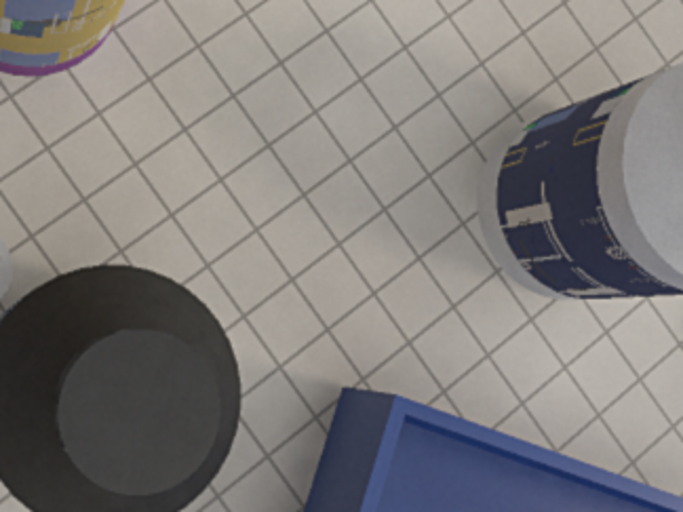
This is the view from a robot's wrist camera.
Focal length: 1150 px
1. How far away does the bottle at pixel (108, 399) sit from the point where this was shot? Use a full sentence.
The bottle at pixel (108, 399) lies at roughly 21.0 cm from the camera.
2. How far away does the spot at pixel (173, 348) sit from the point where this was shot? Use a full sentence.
The spot at pixel (173, 348) lies at roughly 21.4 cm from the camera.
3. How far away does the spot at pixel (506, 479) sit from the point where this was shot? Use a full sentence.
The spot at pixel (506, 479) lies at roughly 39.3 cm from the camera.
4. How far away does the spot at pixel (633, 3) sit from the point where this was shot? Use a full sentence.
The spot at pixel (633, 3) lies at roughly 42.4 cm from the camera.
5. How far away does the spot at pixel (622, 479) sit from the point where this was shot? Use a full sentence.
The spot at pixel (622, 479) lies at roughly 35.4 cm from the camera.
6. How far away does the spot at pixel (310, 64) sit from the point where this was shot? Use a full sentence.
The spot at pixel (310, 64) lies at roughly 38.5 cm from the camera.
